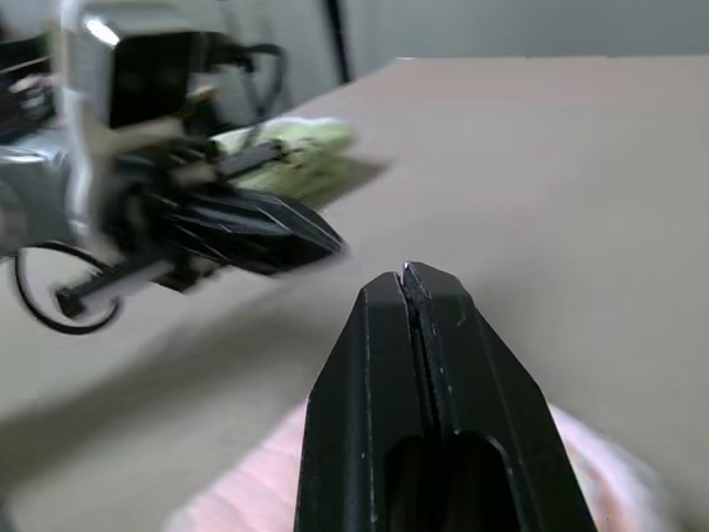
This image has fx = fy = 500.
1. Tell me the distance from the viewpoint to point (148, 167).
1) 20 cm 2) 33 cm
1)
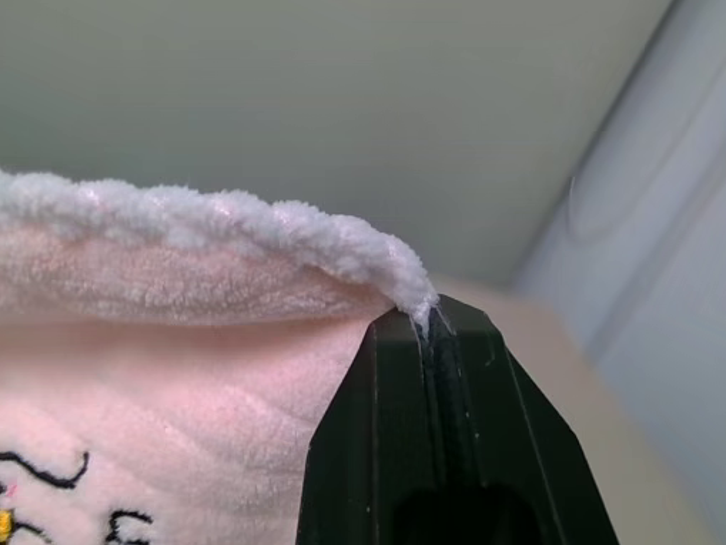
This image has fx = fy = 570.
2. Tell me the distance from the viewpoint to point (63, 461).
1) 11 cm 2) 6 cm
1)
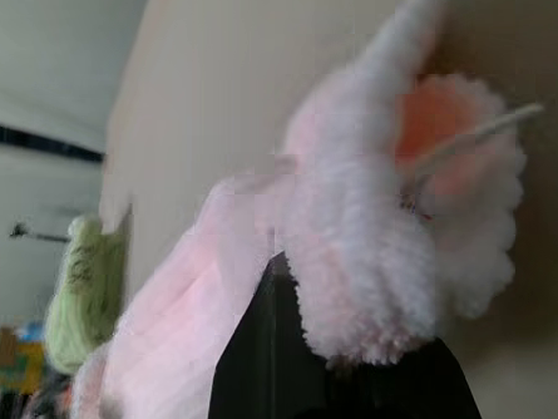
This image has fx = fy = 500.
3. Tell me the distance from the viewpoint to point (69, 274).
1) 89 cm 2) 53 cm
2)
